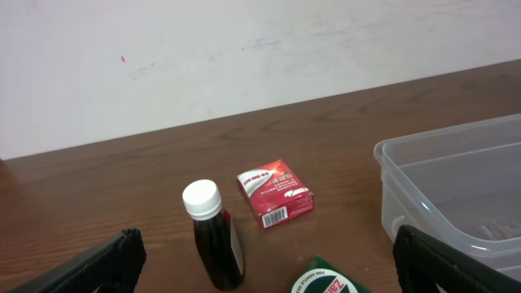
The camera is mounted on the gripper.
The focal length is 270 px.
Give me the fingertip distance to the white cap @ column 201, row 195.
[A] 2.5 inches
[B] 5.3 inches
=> [B] 5.3 inches
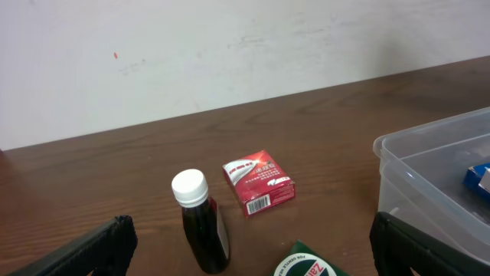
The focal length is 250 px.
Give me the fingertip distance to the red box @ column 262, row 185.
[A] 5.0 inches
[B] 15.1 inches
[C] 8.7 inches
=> [C] 8.7 inches
